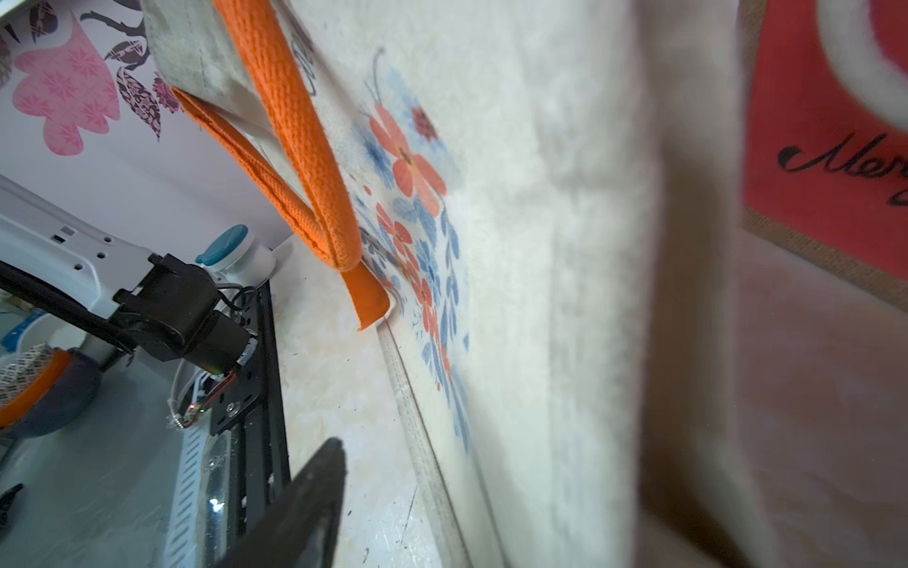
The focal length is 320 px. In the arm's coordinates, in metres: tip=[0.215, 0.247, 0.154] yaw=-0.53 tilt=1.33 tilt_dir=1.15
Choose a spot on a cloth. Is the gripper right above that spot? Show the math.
Cloth: at (544, 186)
Spot straight below the gripper: (546, 552)
Error right in the image ≈ 0.046 m
Error up in the image ≈ 0.001 m
Image right, in the arm's axes = (cos(yaw), sin(yaw)) = (cos(-0.53), sin(-0.53)) = (0.863, -0.506)
Image up, in the arm's axes = (-sin(yaw), cos(yaw)) = (0.506, 0.863)
Move = error right × image right + error up × image up = 0.046 × (0.863, -0.506) + 0.001 × (0.506, 0.863) = (0.040, -0.022) m
Target = tip + move = (0.215, 0.247) + (0.040, -0.022) = (0.255, 0.225) m
Distance to move = √(0.040² + (-0.022)²) = 0.046 m
Lined up (within 0.02 m)? 0.046 ≥ 0.02, so no
